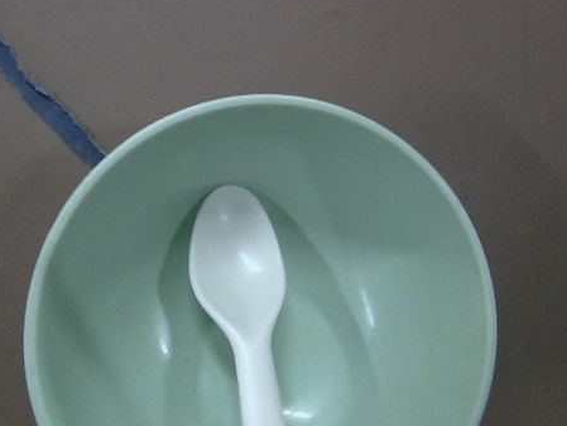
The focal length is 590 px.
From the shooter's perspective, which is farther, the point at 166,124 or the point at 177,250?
the point at 177,250

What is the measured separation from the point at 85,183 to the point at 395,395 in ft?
0.406

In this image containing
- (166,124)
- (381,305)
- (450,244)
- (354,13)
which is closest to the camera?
(166,124)

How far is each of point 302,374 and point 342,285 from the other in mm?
36

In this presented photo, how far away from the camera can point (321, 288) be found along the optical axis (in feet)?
0.709

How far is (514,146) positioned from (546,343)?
0.268ft

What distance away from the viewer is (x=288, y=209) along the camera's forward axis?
21.0 cm

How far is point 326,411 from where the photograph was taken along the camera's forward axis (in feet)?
0.693

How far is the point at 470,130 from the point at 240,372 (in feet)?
0.436

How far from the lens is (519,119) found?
0.818 feet

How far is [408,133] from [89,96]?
0.124 metres

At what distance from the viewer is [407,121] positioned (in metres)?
0.237

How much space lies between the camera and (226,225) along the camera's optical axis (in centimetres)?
20.4

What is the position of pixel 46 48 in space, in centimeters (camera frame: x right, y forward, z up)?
(-8.5, 20.4, 5.9)

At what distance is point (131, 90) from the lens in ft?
0.692

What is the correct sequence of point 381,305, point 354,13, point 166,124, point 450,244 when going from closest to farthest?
point 166,124
point 450,244
point 381,305
point 354,13

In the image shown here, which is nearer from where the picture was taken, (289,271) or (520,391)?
(289,271)

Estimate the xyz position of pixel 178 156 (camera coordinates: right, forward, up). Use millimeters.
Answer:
(-32, 177, 17)

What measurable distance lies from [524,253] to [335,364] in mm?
95

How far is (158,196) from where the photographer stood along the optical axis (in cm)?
18.7

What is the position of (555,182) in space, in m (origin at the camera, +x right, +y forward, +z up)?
(0.112, 0.252, 0.013)

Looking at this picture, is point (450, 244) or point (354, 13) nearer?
point (450, 244)

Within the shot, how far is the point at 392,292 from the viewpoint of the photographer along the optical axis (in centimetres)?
20.7
